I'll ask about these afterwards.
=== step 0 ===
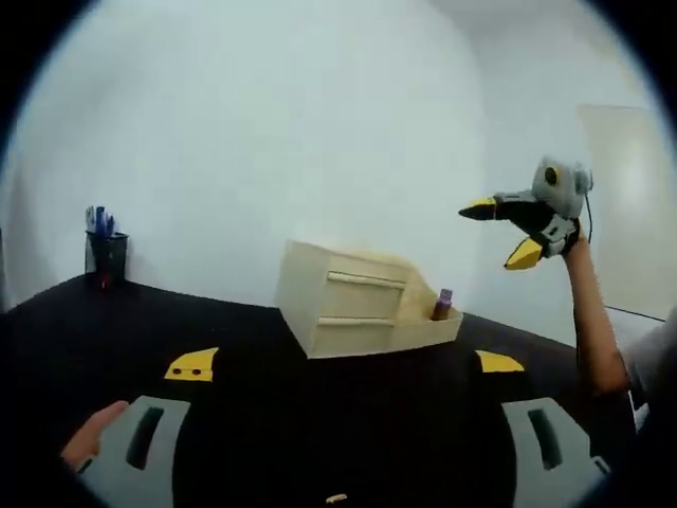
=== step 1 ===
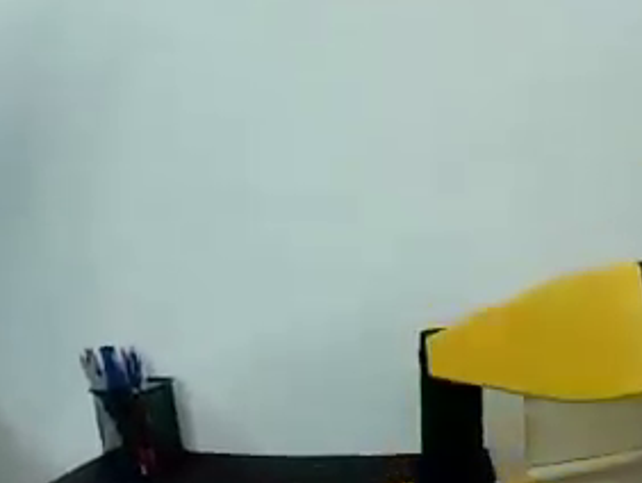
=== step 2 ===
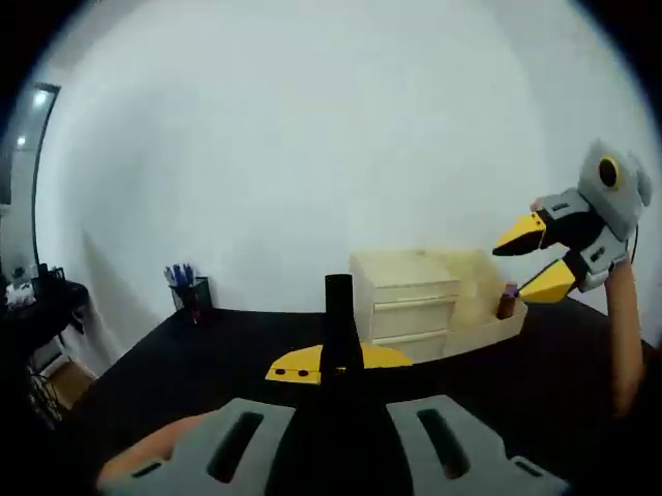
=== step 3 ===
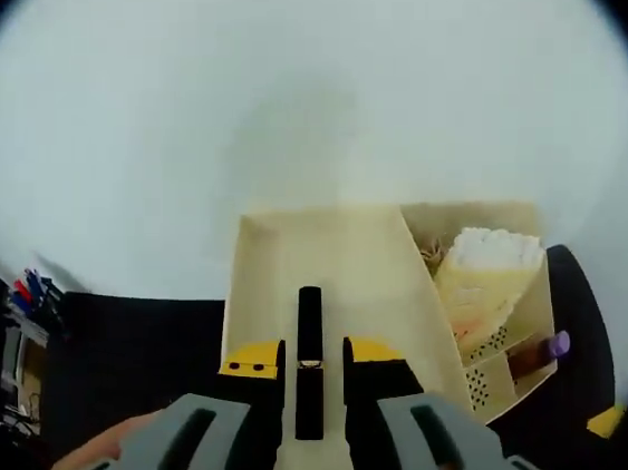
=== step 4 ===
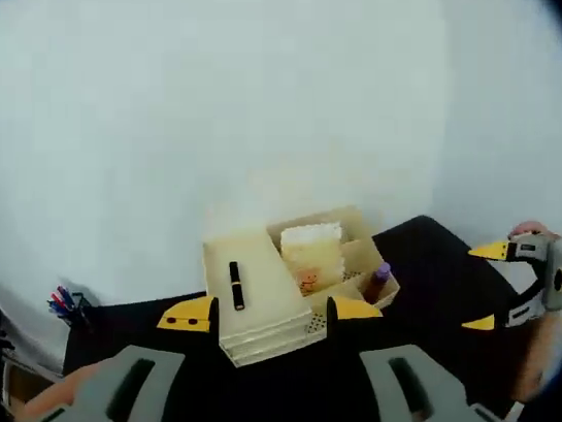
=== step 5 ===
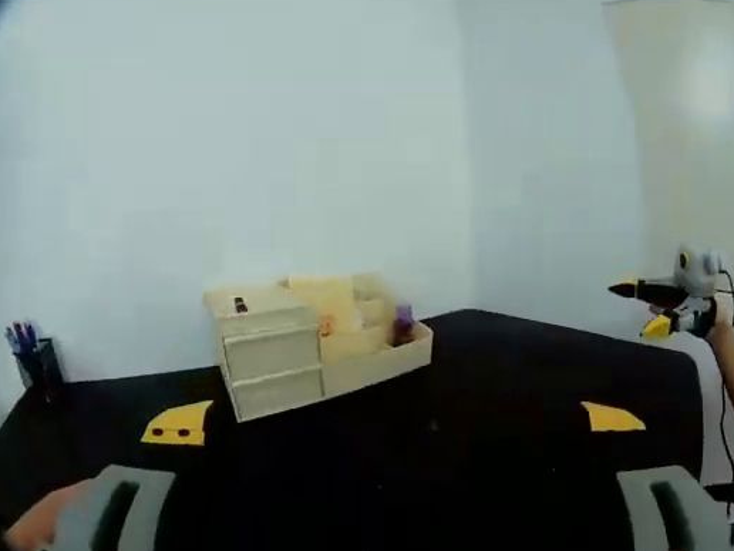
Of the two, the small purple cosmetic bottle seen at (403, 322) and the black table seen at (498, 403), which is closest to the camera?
The black table
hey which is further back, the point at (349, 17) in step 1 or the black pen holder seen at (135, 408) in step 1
The point at (349, 17) in step 1
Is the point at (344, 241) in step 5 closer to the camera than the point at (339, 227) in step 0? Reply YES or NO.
NO
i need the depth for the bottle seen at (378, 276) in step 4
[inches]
14.8 inches
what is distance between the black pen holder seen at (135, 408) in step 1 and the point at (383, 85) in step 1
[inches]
17.0 inches
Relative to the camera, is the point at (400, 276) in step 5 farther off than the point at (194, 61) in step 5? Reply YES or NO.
YES
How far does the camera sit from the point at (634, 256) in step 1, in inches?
17.4 inches
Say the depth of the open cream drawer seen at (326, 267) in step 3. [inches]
6.1 inches
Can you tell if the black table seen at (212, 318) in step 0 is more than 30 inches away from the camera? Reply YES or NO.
NO
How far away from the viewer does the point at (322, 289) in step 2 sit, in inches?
19.4 inches
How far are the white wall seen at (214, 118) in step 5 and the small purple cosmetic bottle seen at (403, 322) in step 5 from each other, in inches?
20.0 inches
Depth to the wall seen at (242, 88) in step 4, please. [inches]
11.5 inches
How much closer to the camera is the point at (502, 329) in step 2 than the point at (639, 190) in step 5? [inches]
6.2 inches
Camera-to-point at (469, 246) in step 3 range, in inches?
5.4 inches
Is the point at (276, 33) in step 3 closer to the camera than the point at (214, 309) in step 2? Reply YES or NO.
YES
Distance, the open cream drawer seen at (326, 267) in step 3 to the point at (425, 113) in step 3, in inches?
5.0 inches
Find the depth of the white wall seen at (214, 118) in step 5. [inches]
17.7 inches
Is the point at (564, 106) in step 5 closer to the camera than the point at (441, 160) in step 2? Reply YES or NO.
NO
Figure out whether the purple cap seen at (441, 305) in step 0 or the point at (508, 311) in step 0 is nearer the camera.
The purple cap seen at (441, 305) in step 0
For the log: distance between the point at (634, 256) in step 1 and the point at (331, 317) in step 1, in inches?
13.3 inches
